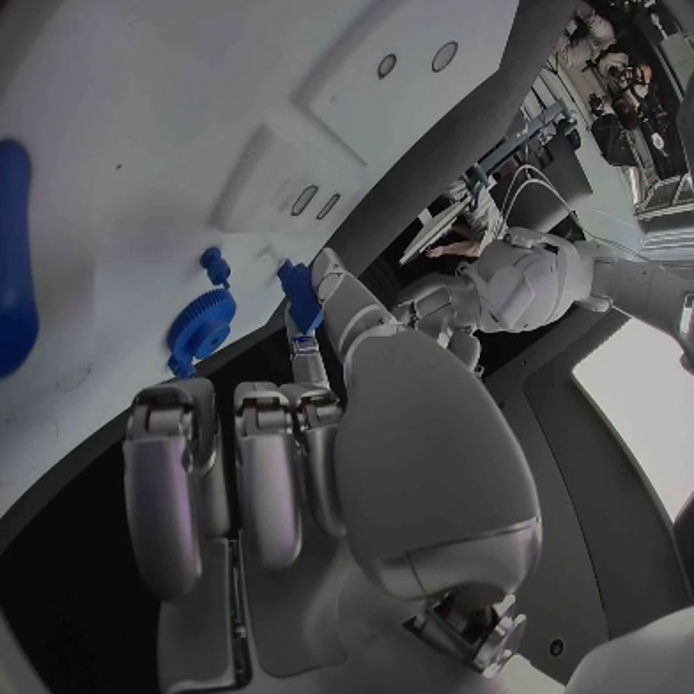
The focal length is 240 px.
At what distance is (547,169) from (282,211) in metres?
1.487

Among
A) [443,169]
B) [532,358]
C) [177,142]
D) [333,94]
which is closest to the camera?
[177,142]

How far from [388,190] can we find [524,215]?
1.204 metres

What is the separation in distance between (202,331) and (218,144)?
0.366ft

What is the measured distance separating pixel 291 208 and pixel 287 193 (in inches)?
0.59

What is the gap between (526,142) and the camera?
2.782ft

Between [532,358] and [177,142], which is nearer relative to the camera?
[177,142]

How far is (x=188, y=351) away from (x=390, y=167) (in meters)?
0.220

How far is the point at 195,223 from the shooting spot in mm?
99

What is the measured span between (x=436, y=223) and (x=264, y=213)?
4.689ft

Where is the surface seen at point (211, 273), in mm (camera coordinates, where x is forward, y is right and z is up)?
(124, -78, 34)

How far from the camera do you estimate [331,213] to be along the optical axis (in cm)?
20.1

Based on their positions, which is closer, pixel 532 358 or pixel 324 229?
pixel 324 229

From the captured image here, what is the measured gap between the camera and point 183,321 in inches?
5.64

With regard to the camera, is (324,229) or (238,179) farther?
(324,229)

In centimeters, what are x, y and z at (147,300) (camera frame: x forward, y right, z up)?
(10.5, -11.0, 2.2)

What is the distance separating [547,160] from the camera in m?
0.869

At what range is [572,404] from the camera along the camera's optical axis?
1441mm

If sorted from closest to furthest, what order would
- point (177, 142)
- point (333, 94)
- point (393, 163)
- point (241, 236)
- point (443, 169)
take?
point (177, 142)
point (333, 94)
point (241, 236)
point (393, 163)
point (443, 169)

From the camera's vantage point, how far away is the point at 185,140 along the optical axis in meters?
0.062

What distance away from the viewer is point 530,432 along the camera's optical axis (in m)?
1.671

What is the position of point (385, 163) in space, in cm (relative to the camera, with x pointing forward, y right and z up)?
(18.9, 3.2, 13.1)

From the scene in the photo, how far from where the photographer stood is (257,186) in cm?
10.4
